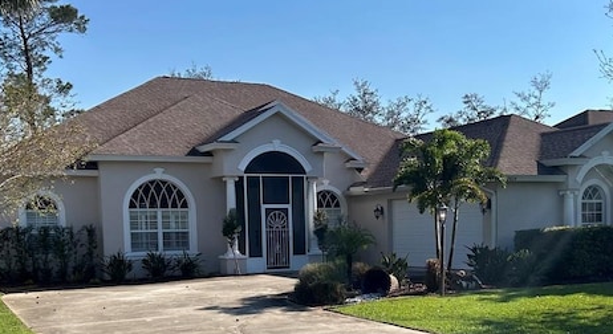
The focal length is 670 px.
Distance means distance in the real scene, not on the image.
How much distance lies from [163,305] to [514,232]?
10.3m

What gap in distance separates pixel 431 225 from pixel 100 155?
10117 mm

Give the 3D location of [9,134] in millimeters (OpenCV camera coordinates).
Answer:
(-4586, -502, 10397)

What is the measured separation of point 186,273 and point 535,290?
10.3m

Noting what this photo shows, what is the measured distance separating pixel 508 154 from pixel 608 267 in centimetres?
425

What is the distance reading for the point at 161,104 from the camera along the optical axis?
81.5 ft

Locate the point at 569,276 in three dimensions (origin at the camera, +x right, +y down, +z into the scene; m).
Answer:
(6.82, 2.83, 17.08)

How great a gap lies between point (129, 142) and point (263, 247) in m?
5.27

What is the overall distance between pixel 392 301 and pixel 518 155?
27.1 feet

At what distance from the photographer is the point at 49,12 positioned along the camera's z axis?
1263 inches

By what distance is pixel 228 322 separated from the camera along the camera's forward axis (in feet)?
38.0

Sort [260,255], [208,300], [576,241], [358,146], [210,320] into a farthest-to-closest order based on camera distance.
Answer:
[358,146], [260,255], [576,241], [208,300], [210,320]

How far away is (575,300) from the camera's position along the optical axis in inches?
525

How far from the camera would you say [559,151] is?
20.0 meters

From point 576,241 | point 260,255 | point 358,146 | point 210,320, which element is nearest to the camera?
point 210,320

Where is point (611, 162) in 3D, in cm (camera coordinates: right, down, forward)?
(941, -14, 2042)

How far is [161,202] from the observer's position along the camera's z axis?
20.8 meters

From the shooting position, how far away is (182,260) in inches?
805

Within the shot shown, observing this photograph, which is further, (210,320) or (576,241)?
(576,241)

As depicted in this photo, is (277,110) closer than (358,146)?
Yes

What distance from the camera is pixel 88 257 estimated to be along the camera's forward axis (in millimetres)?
19803

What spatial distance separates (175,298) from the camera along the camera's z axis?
48.9 ft

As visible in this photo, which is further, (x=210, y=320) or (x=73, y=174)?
(x=73, y=174)
